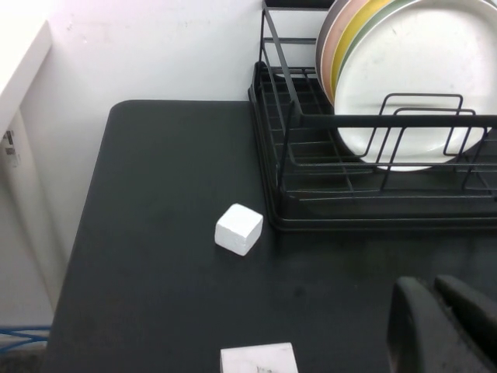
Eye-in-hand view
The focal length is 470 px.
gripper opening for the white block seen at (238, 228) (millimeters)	42
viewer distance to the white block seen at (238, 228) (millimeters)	448
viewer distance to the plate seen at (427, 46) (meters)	0.52
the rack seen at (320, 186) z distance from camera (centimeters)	53
